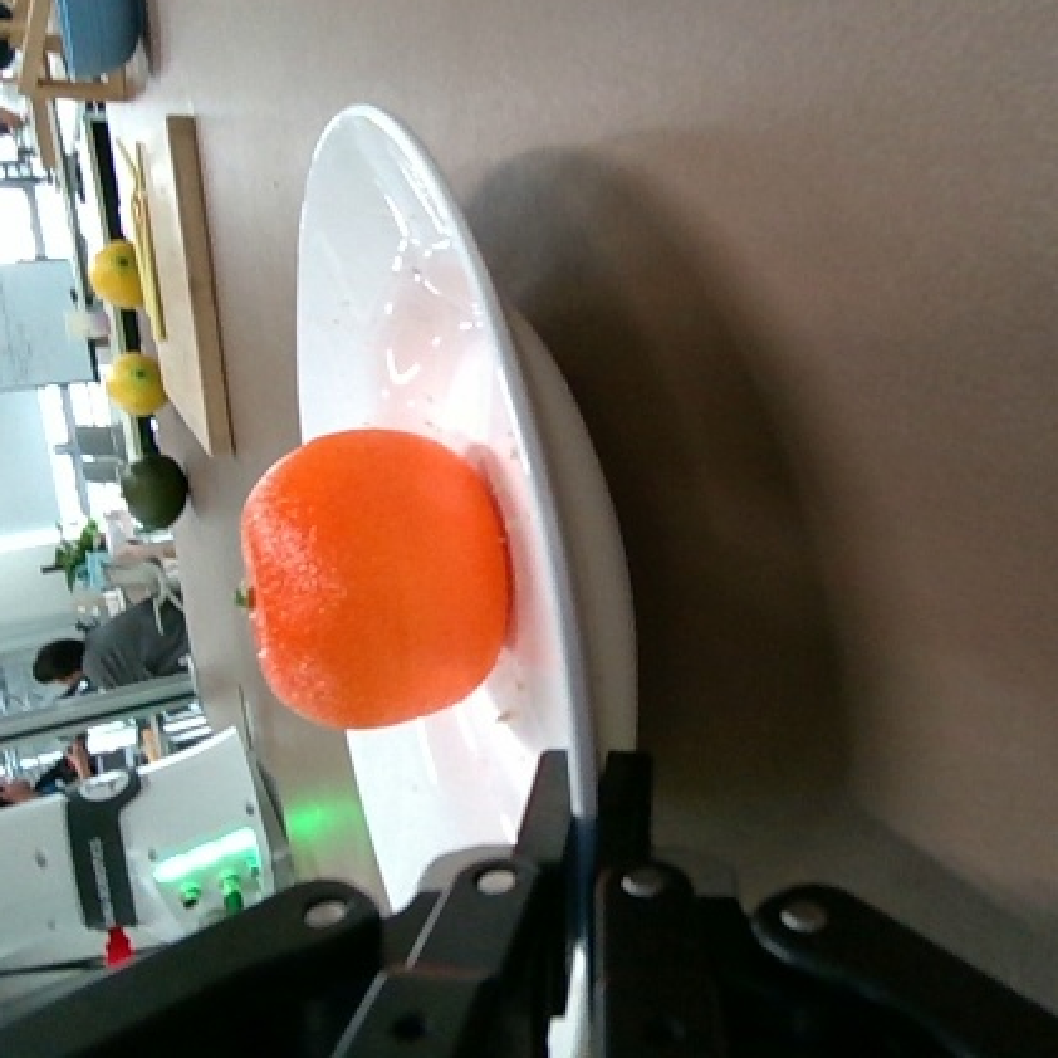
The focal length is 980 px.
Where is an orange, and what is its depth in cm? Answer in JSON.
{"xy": [370, 531], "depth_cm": 21.0}
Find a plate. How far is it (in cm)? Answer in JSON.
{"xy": [410, 343], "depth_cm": 25.4}
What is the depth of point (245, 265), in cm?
55.2
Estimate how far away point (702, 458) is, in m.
0.175
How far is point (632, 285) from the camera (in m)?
0.188
